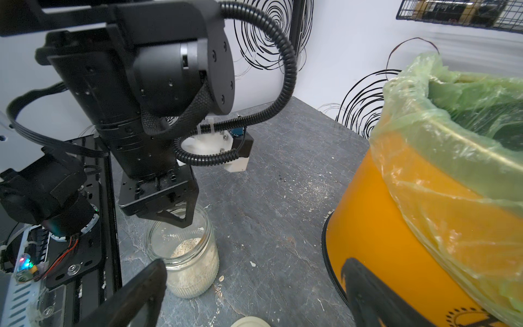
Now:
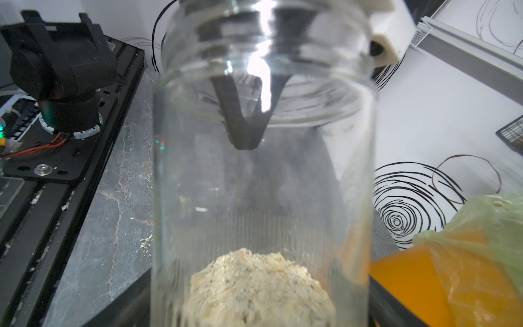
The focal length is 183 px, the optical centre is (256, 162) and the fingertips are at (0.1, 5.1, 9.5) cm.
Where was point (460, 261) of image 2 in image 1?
[381, 144]
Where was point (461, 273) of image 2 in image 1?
[383, 152]
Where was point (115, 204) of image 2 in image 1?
[139, 261]
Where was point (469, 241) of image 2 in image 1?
[383, 125]
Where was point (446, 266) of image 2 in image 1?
[376, 152]
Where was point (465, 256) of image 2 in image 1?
[382, 138]
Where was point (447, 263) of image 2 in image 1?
[377, 149]
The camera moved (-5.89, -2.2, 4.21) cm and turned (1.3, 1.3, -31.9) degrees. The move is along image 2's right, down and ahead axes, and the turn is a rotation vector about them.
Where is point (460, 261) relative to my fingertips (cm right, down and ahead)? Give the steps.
Match in image 1: (381, 144)
Lens distortion: small
Corrected for the turn = (381, 144) rotated by (-1.3, -1.3, 31.9) degrees = (365, 215)
Parallax in x = 365 − 460 = -95 px
Pixels from centre = 365 − 256 = 109 px
Depth = (focal length × move right − pixels from centre × move ahead) / parallax = (183 × (-5.89) − 109 × 4.21) / (-95) = (-1077.87 − 458.89) / (-95) = -1536.76 / (-95) = 16.2 cm
Right of the camera ≈ 18.2 cm
Down from the camera ≈ 8.2 cm
Offset = (right, down, depth) − fingertips = (18.2, 8.2, 16.2) − (0.1, 5.1, 9.5) = (18.1, 3.1, 6.7) cm
Would the fingertips close on that exact spot? no
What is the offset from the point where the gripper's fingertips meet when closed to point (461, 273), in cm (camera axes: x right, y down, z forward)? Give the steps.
Match in image 1: (383, 152)
Lens distortion: small
Corrected for the turn = (383, 152) rotated by (-1.3, -1.3, 31.9) degrees = (363, 223)
Parallax in x = 363 − 461 = -98 px
Pixels from centre = 363 − 256 = 107 px
Depth = (focal length × move right − pixels from centre × move ahead) / parallax = (183 × (-5.89) − 107 × 4.21) / (-98) = (-1077.87 − 450.47) / (-98) = -1528.34 / (-98) = 15.6 cm
Right of the camera ≈ 17.6 cm
Down from the camera ≈ 8.9 cm
Offset = (right, down, depth) − fingertips = (17.6, 8.9, 15.6) − (0.1, 5.1, 9.5) = (17.5, 3.8, 6.1) cm
Would the fingertips close on that exact spot? no
